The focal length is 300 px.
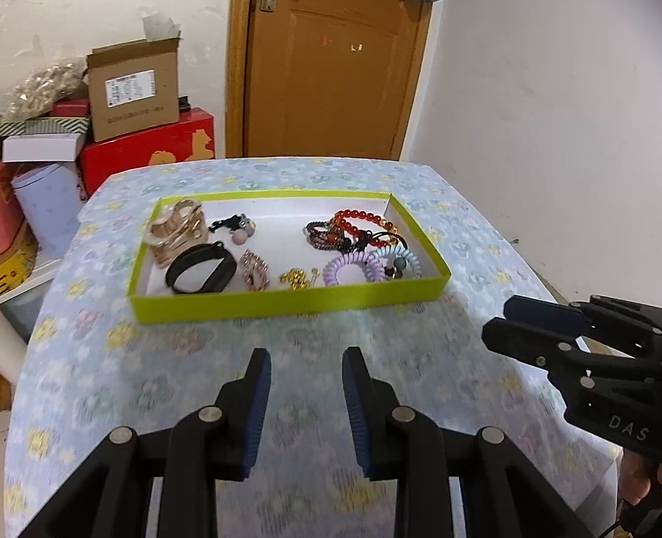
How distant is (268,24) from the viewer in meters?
0.704

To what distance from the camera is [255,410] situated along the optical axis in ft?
0.274

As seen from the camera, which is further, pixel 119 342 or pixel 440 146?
pixel 440 146

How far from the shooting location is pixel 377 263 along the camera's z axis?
11.03 inches

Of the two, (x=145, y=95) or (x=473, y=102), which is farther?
(x=473, y=102)

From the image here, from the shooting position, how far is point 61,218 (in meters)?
0.513

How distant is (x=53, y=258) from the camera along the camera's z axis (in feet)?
1.800

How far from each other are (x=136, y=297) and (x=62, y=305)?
0.352 ft

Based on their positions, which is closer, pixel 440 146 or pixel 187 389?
pixel 187 389

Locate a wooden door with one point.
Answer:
(328, 48)

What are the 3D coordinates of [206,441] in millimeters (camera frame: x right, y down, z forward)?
(-30, 43, 62)

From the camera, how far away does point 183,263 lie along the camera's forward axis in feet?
0.821

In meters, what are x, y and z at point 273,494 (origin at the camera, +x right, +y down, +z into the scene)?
(-0.031, 0.131, 0.138)

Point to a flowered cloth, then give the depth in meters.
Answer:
(304, 387), 0.196 meters

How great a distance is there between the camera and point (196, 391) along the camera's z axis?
0.178m

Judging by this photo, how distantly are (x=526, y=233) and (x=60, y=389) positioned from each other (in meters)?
1.434

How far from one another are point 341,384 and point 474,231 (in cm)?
31.3

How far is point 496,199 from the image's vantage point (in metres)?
1.179

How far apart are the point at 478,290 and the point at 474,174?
113.9cm
